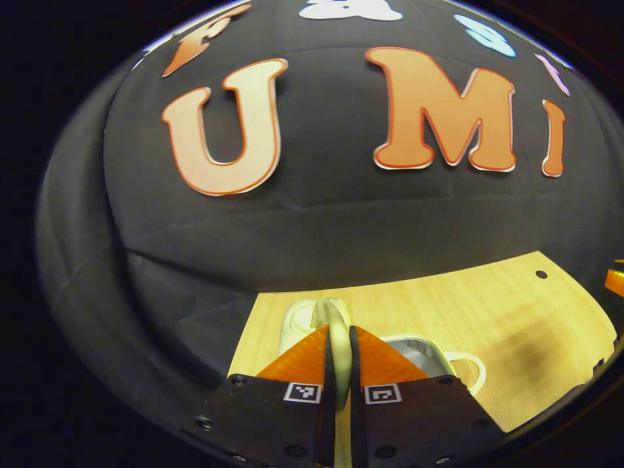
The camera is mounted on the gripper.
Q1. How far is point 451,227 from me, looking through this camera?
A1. It's about 441 millimeters away.

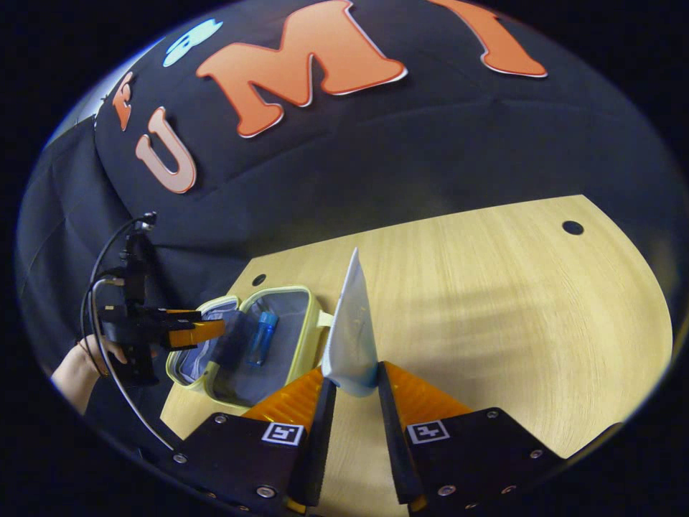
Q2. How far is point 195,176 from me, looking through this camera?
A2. It's about 498 millimeters away.

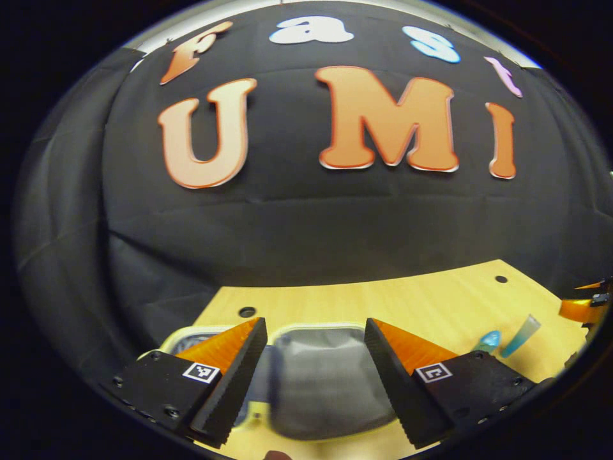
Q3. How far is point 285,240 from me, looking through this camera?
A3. It's about 563 millimeters away.

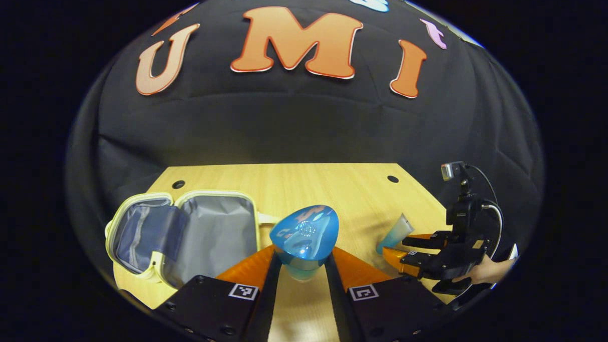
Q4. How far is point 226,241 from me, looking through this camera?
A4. It's about 300 millimeters away.

